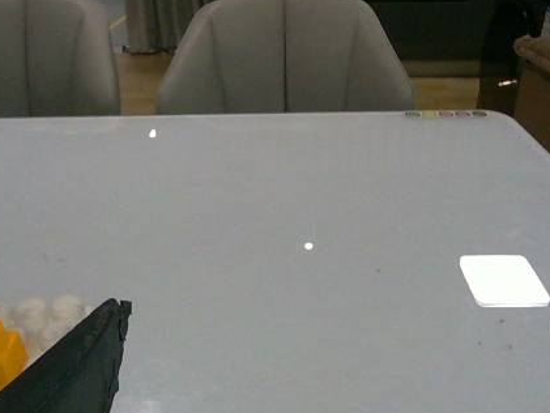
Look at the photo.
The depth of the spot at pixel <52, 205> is 65.7 cm.
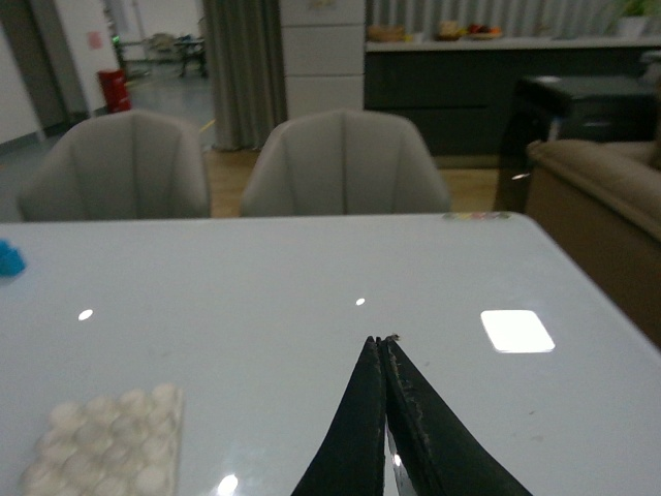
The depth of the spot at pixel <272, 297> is 63.7 cm.
